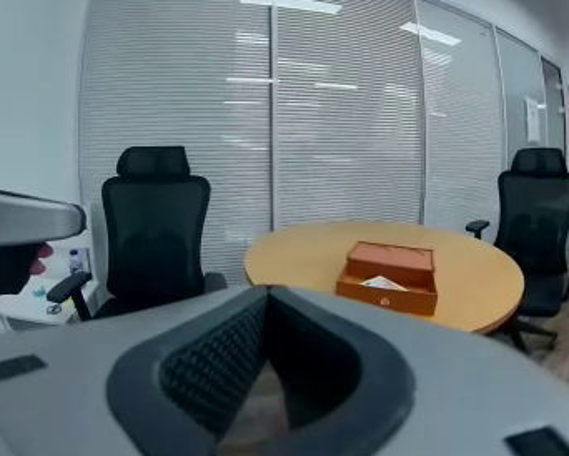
Q: distance from camera to the box?
A: about 0.69m
Q: Which object has the greater depth, the point at 396,153 or the point at 190,250?
A: the point at 396,153
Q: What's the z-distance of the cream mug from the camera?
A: not in view
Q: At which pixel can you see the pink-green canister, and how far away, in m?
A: no pink-green canister visible
